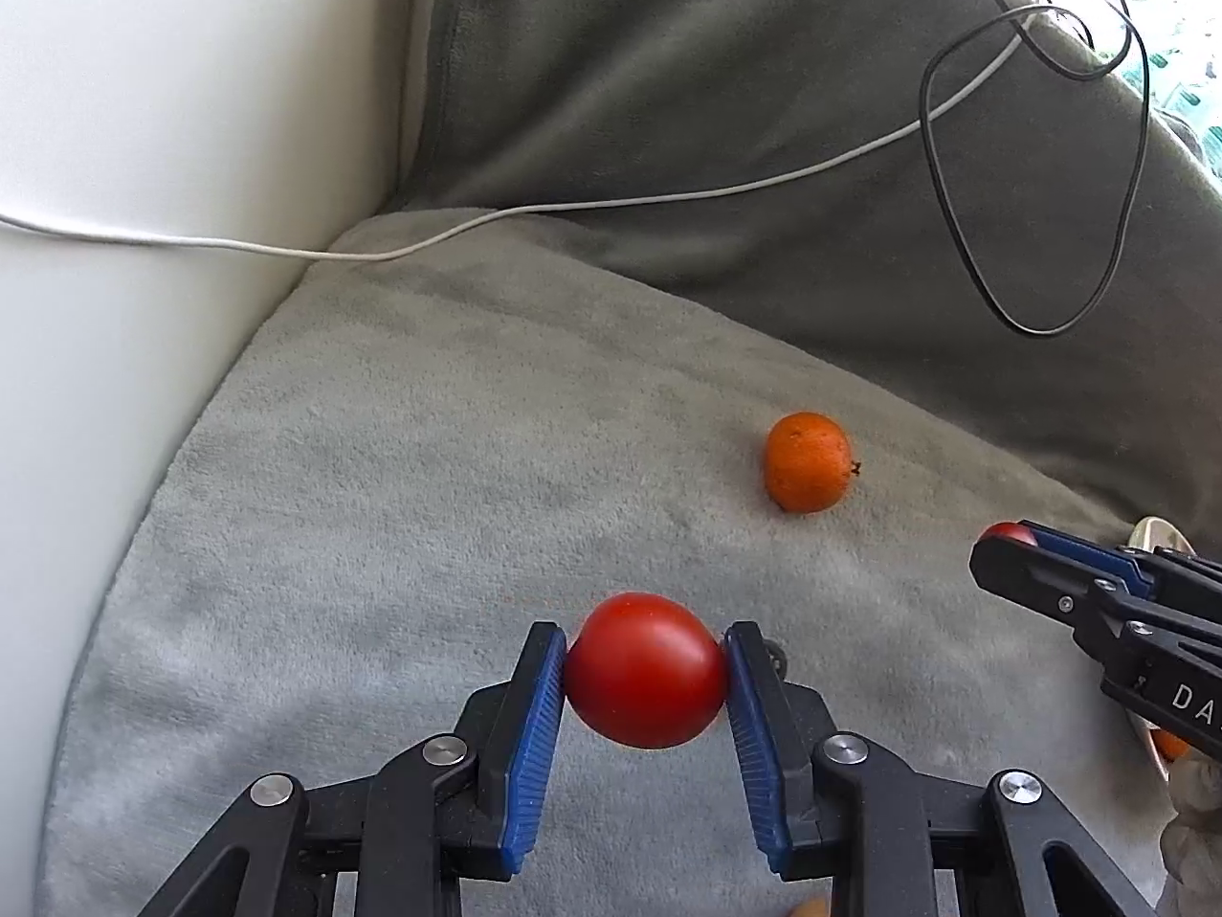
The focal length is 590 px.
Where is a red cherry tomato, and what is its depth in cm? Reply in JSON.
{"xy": [643, 664], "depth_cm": 10.1}
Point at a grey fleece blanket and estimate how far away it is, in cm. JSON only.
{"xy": [467, 440], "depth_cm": 18.9}
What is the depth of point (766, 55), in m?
0.178
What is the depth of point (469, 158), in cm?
24.2
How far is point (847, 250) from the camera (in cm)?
25.1
